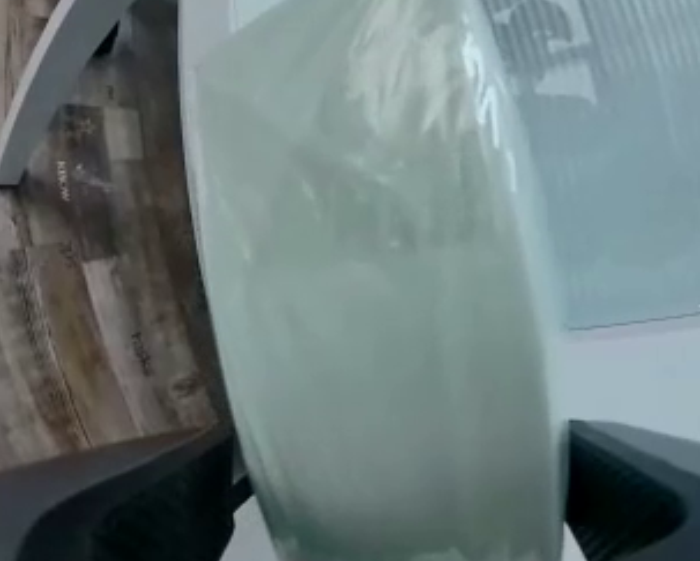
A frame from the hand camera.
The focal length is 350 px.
Seen from the camera, the spot at (645,160) lies at a depth of 0.45 m.
Seen from the camera, the spot at (578,165) lies at a depth of 0.51 m.
Seen from the camera, the spot at (650,118) lies at a depth of 0.42 m.
